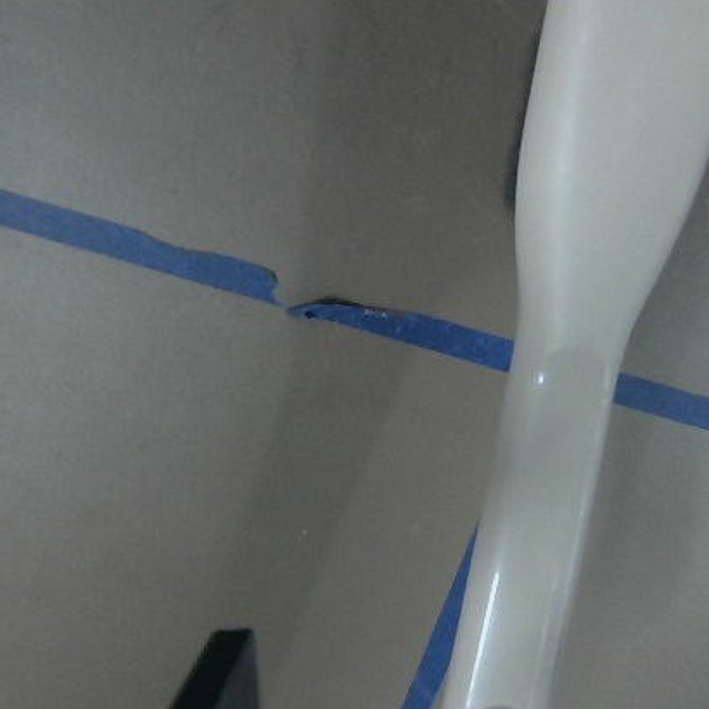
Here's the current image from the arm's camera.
Is the brush handle less than 5 cm from the gripper's fingertips? Yes or no?
no
